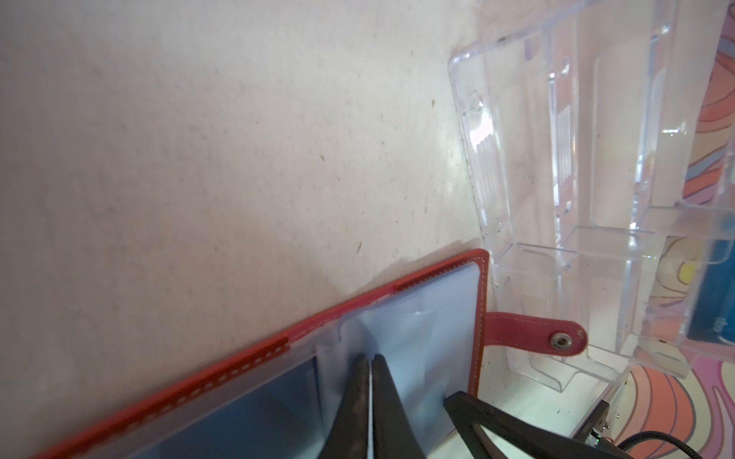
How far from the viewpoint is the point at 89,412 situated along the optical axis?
58 millimetres

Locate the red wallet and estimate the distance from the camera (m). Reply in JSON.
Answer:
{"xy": [525, 332], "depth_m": 0.144}

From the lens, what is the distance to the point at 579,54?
86 millimetres

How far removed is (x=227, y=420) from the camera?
6.6cm

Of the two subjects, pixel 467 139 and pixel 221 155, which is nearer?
pixel 221 155

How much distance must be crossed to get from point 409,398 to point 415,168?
0.091m

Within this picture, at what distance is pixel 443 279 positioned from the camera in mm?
108

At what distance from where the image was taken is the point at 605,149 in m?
0.102

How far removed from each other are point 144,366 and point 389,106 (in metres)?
0.094

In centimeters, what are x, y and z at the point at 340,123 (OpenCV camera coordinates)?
(-0.9, -2.8, 7.6)

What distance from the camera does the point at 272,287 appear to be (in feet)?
0.251

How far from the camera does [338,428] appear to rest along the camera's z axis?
0.204ft

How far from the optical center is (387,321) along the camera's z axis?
0.095 metres

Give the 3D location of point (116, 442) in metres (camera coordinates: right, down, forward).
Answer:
(-0.058, 0.046, 0.059)

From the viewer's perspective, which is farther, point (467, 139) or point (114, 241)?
point (467, 139)

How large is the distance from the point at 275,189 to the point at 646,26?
0.404 feet

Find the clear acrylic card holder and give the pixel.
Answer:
(517, 119)

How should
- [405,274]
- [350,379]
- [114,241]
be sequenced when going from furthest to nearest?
[405,274]
[350,379]
[114,241]

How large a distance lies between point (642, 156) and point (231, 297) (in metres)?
0.157
